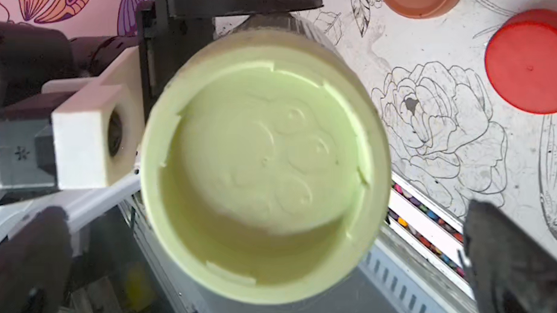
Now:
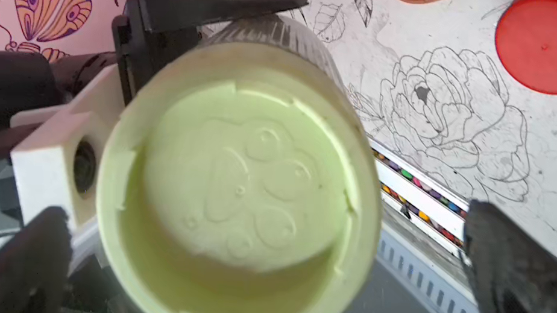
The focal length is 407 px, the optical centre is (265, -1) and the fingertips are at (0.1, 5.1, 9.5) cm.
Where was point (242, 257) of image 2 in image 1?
[262, 220]
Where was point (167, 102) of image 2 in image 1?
[211, 75]
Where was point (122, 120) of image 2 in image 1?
[171, 87]
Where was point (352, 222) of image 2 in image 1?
[365, 194]
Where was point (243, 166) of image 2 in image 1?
[270, 139]
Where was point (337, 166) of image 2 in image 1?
[354, 145]
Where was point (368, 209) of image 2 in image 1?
[380, 183]
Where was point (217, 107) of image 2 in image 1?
[252, 84]
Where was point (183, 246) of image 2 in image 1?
[210, 206]
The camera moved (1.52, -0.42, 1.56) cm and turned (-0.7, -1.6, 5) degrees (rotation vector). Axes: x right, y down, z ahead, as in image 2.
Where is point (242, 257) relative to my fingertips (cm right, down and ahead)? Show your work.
Same point in image 1: (262, 220)
Lens distortion: small
With the camera's turn undone = (262, 220) rotated by (0.7, 1.6, -5) degrees = (292, 213)
Parallax in x = 292 − 242 = 50 px
Pixels from centre = 292 − 265 = 27 px
Depth = (focal length × move right − pixels from centre × move ahead) / parallax = (407 × 1.52 − 27 × 1.56) / 50 = (618.64 − 42.12) / 50 = 576.52 / 50 = 11.5 cm
Right of the camera ≈ -0.6 cm
Down from the camera ≈ 6.8 cm
From the fingertips = (right, down, depth) − fingertips = (-0.6, 6.8, 11.5) − (0.1, 5.1, 9.5) = (-0.7, 1.7, 2.0) cm
Between the fingers? no
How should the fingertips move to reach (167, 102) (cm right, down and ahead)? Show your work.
Same point in image 1: (211, 75)
Lens distortion: small
With the camera's turn undone = (211, 75) rotated by (0.7, 1.6, -5) degrees = (229, 74)
Parallax in x = 229 − 167 = 62 px
Pixels from centre = 229 − 265 = -36 px
Depth = (focal length × move right − pixels from centre × move ahead) / parallax = (407 × 1.52 − (-36) × 1.56) / 62 = (618.64 − (-56.16)) / 62 = 674.8 / 62 = 10.9 cm
Right of the camera ≈ -2.6 cm
Down from the camera ≈ 2.6 cm
From the fingertips = (right, down, depth) − fingertips = (-2.6, 2.6, 10.9) − (0.1, 5.1, 9.5) = (-2.7, -2.5, 1.4) cm
Between the fingers? no
